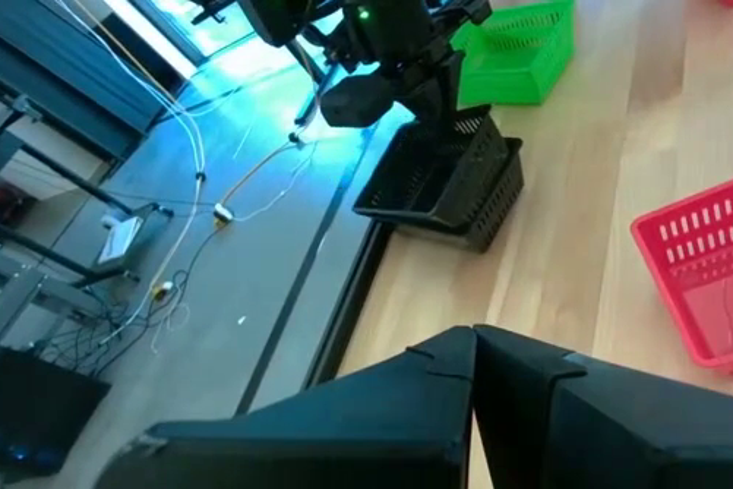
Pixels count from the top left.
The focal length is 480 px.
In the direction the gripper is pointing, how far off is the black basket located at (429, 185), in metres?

0.421 metres.

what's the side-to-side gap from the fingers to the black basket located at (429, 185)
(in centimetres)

Left 1.0 centimetres.

